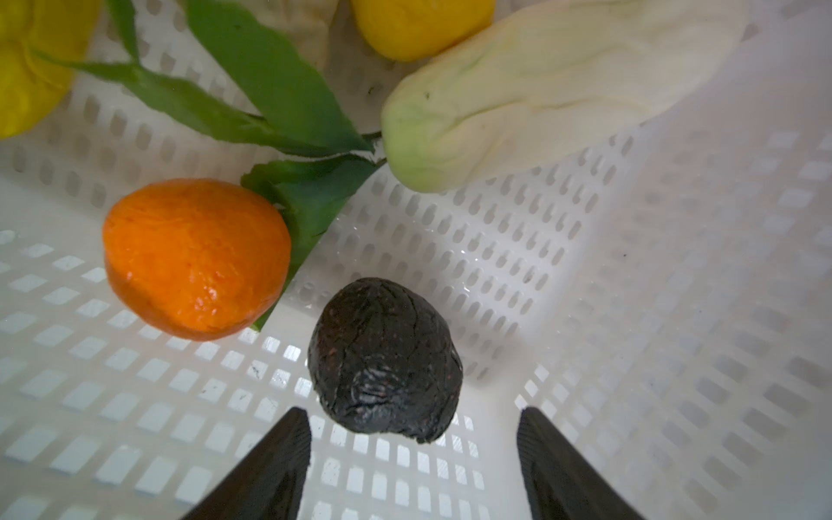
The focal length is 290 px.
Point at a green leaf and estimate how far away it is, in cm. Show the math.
Position in the image: (281, 83)
Endpoints: (251, 101), (301, 58)
Size in pixels = √((301 - 251)² + (101 - 58)²) = 66 px
Physical size ≈ 1.7 cm
Depth = focal length · physical size / size in pixels = 290 · 1.7 / 66 = 7.5 cm
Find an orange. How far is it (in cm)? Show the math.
Position in the image: (197, 242)
Endpoints: (196, 179), (196, 339)
Size in pixels = 339 - 179 = 160 px
Physical size ≈ 5.3 cm
Depth = focal length · physical size / size in pixels = 290 · 5.3 / 160 = 9.6 cm
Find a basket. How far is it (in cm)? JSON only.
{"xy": [625, 275], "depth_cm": 14.9}
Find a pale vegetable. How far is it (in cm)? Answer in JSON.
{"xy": [564, 74], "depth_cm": 9.6}
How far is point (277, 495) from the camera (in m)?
0.08
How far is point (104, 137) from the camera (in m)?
0.12
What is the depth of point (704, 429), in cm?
10.7
